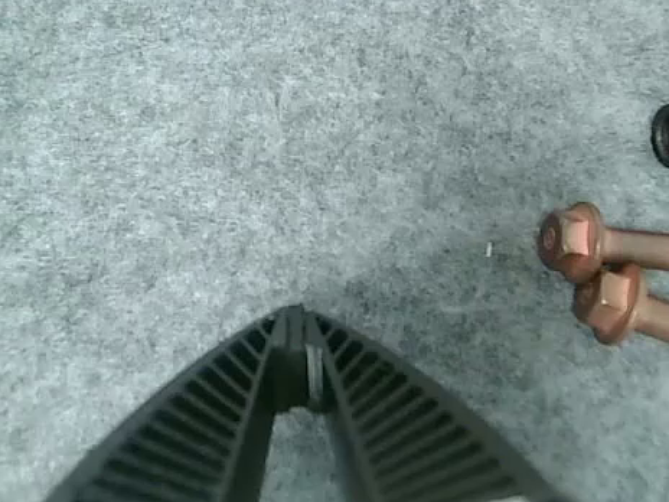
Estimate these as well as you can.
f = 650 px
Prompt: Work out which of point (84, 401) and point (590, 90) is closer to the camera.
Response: point (84, 401)

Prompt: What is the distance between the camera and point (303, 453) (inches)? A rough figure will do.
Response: 6

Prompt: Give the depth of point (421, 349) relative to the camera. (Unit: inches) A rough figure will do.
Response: 6

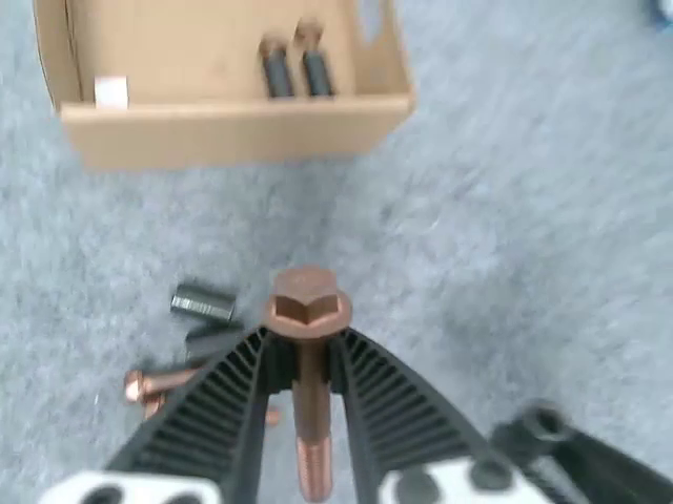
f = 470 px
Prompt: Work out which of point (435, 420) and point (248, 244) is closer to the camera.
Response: point (435, 420)

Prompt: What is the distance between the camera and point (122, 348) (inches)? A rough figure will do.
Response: 11

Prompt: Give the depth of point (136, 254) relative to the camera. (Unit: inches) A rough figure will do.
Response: 11

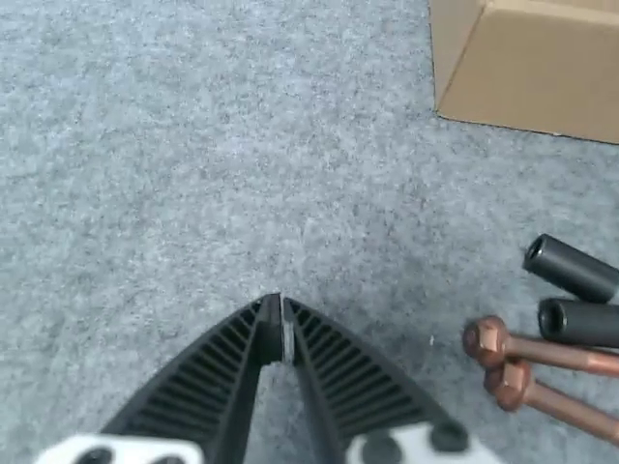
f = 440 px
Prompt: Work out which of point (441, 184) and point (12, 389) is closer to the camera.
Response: point (12, 389)

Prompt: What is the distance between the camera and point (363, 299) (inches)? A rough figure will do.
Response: 7

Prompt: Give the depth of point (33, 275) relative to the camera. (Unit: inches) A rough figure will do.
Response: 7

